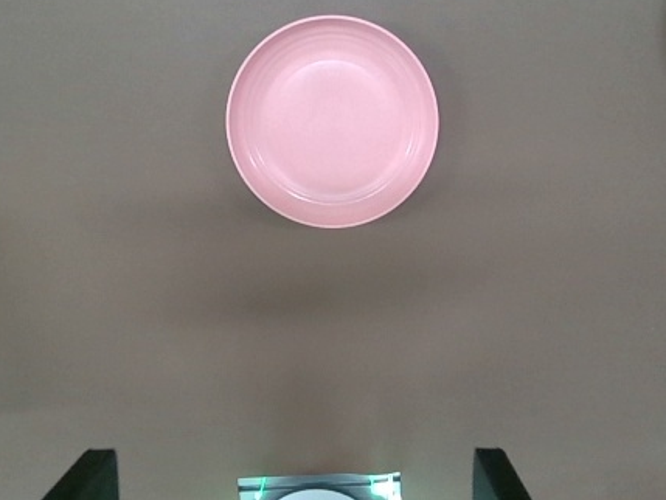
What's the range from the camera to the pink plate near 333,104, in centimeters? Around 57.7cm.
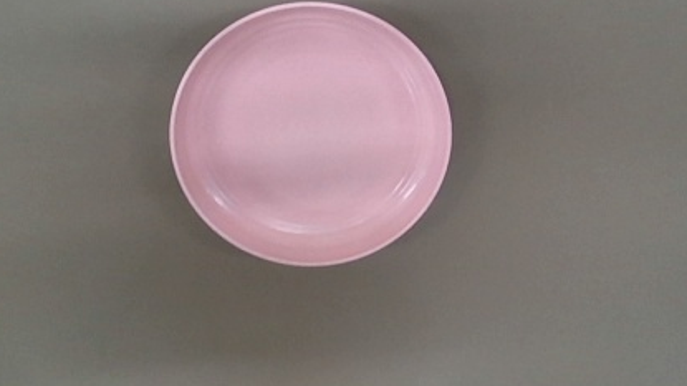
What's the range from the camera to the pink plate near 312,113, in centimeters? Around 46.9cm.
